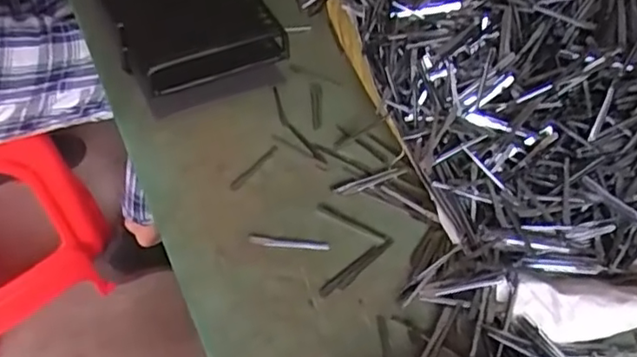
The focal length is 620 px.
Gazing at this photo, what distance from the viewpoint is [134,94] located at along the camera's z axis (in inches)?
26.70

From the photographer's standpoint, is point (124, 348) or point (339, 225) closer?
point (339, 225)

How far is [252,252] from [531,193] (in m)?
0.249

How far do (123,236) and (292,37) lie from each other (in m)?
0.566

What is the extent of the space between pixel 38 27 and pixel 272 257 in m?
0.515

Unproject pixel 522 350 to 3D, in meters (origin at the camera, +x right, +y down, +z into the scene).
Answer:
(0.153, 0.129, 0.463)

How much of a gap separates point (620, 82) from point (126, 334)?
0.932 meters

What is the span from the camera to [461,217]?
0.530 m

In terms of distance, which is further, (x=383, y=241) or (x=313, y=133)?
(x=313, y=133)

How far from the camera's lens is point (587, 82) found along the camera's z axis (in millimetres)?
560

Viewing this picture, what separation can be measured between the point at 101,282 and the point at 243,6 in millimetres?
675

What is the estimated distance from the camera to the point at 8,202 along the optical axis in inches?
55.80

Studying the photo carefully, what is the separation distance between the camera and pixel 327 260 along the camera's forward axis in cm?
52.5

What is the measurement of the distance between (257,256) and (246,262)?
10 millimetres

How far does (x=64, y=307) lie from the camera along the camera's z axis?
44.98 inches

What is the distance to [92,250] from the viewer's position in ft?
3.682

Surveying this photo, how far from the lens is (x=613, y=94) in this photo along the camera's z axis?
56.4cm

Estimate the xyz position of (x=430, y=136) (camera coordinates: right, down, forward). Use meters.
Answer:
(0.105, -0.039, 0.579)

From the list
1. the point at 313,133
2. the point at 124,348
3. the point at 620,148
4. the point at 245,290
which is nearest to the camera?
the point at 245,290

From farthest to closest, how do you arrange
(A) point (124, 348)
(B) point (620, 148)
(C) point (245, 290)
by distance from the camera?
(A) point (124, 348) > (B) point (620, 148) > (C) point (245, 290)

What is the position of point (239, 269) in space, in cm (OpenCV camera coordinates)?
(-6.6, 7.7, 52.2)

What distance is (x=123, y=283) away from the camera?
1.154 m

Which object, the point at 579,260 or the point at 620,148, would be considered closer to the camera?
the point at 579,260
